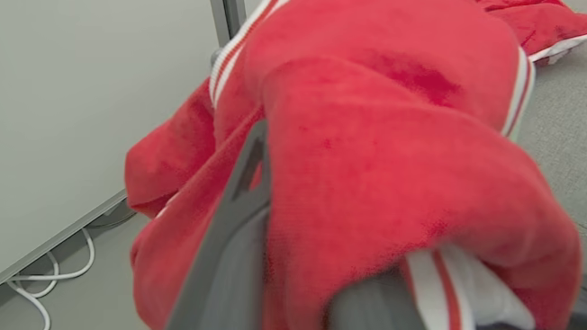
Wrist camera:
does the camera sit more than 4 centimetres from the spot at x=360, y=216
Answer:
Yes
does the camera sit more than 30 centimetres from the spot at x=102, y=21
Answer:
Yes
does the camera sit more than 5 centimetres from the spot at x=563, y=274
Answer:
Yes
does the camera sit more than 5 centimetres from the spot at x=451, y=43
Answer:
Yes
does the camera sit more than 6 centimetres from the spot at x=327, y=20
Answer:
Yes
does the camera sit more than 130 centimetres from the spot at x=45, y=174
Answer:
No
